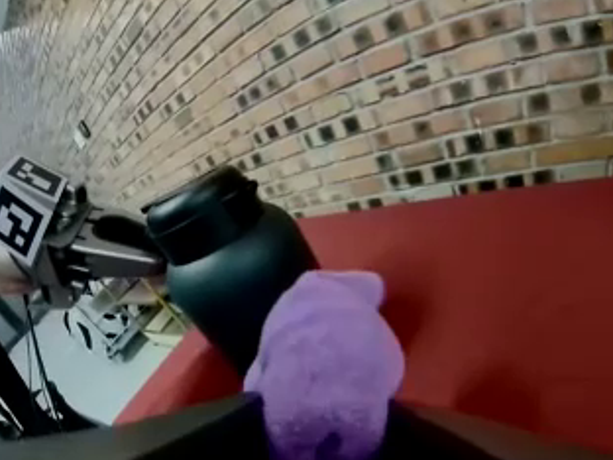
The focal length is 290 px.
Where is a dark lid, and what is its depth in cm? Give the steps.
Position in the image: (211, 209)
Opposite edges: (190, 184), (221, 245)
Span in the image = √((221 − 190)² + (245 − 184)²) = 68 px
Real span ≈ 5.3 cm
Distance = focal length × real span / span in the image = 290 × 5.3 / 68 = 22.6 cm
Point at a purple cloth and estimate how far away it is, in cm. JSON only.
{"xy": [325, 374], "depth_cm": 8.5}
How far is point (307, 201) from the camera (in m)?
0.967
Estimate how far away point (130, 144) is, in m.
1.197
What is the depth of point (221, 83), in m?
0.808
